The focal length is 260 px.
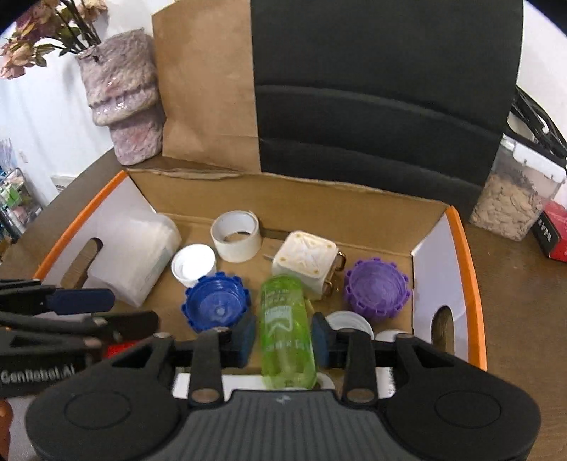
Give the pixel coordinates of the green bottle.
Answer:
[285, 326]

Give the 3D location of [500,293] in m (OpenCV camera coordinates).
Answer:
(0.218, 0.038, 0.199)

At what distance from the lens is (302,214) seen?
234 mm

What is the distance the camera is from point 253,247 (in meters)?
0.238

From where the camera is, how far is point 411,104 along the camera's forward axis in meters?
0.187

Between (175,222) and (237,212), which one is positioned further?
(175,222)

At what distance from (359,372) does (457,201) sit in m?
0.250

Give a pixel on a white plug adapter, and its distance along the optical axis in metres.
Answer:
[307,264], 0.196 metres

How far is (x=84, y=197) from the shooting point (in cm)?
35.1

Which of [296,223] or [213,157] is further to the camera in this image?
[213,157]

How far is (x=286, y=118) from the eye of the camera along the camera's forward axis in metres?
0.249

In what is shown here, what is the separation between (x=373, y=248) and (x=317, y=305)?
3.15 inches

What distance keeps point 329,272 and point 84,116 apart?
2.475ft

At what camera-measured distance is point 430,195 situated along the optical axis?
0.244 m

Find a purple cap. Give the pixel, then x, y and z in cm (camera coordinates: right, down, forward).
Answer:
(377,287), at (7.1, 2.4, 19.3)

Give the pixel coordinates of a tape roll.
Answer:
(236, 236)

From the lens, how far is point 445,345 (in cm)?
14.0

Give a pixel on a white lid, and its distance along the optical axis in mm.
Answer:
(193,264), 222 mm

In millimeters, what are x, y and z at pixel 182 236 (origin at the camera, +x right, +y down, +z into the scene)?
(-108, -21, 264)

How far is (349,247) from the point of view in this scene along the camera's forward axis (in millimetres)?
244

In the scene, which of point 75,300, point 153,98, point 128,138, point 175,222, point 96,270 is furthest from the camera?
point 128,138

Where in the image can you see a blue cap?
(216,307)

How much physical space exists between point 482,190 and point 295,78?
0.754 feet
